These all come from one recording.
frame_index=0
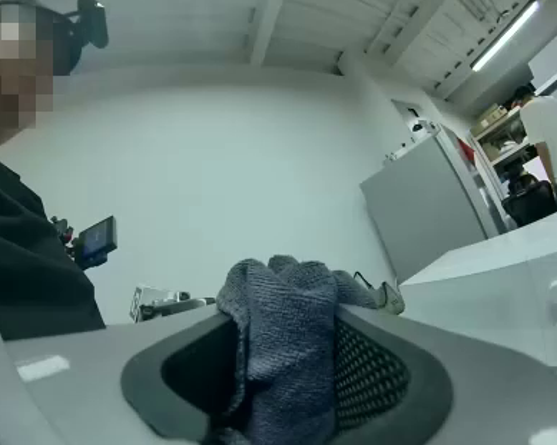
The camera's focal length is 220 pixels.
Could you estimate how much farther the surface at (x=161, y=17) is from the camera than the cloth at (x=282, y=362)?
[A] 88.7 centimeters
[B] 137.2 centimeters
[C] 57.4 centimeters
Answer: [A] 88.7 centimeters
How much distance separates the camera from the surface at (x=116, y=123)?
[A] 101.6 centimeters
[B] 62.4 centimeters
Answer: [A] 101.6 centimeters
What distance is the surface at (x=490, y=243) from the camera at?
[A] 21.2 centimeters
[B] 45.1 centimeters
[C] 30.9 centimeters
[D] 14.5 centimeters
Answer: [B] 45.1 centimeters
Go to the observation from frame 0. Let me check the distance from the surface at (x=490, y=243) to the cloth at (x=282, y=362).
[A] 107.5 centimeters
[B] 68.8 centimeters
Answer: [B] 68.8 centimeters
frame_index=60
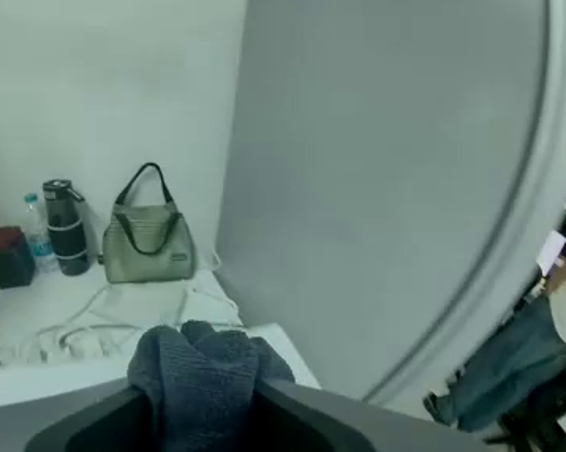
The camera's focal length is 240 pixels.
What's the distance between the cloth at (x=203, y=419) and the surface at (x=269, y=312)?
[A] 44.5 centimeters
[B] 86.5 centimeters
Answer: [A] 44.5 centimeters
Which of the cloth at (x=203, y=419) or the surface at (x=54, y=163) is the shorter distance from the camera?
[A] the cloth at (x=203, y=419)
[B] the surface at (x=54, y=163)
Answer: [A] the cloth at (x=203, y=419)
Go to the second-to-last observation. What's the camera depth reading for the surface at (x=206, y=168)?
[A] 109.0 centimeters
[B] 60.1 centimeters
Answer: [A] 109.0 centimeters
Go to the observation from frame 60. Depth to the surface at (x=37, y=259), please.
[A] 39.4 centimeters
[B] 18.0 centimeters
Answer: [A] 39.4 centimeters
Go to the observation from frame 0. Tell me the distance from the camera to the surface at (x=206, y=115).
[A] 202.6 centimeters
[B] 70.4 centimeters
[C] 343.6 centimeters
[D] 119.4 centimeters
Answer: [D] 119.4 centimeters
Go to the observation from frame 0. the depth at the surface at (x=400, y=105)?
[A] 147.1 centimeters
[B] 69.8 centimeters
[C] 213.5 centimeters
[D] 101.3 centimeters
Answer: [A] 147.1 centimeters
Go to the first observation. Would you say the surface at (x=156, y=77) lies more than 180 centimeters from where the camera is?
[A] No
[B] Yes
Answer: [A] No
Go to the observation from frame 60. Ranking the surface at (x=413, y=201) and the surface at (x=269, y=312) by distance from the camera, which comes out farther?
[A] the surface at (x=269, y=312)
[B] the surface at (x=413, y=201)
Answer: [A] the surface at (x=269, y=312)
